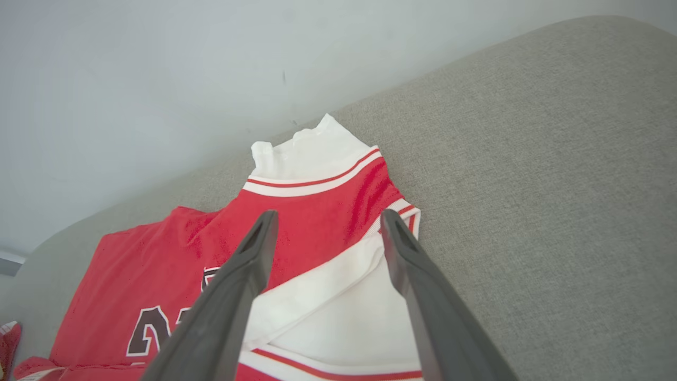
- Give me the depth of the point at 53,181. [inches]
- The depth is 21.7 inches.
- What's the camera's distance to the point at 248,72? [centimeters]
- Looks like 41.6 centimeters.
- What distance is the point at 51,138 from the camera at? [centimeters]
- Estimated at 46.3 centimeters.
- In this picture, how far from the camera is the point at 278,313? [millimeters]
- 191 millimeters or so.
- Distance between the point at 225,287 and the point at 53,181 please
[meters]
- Somewhere around 0.774 meters.
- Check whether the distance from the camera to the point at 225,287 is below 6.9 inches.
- yes
